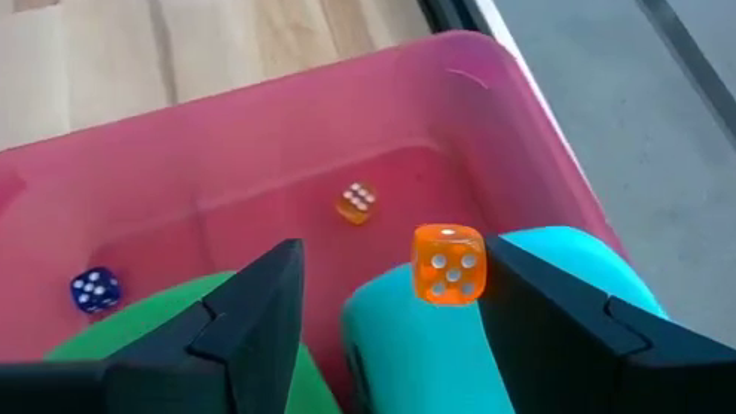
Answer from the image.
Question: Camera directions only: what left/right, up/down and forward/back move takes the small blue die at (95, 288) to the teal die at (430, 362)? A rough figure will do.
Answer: 115 millimetres right / 3 millimetres down / 69 millimetres back

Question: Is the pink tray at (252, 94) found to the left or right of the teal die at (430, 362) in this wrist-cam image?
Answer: left

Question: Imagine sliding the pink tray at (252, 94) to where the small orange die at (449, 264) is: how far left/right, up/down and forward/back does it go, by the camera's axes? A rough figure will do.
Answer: 53 millimetres right / 46 millimetres down / 61 millimetres back

